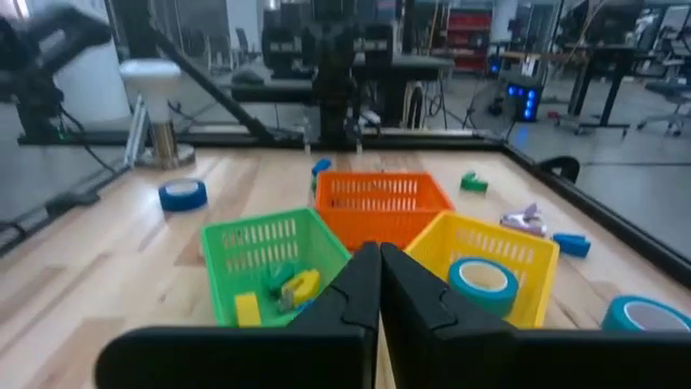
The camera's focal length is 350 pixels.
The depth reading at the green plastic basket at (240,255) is 35.5cm.
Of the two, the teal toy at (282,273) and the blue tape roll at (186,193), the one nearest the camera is the teal toy.
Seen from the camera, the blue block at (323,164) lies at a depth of 60.3cm.
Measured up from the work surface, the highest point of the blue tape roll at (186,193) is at 2.5cm.
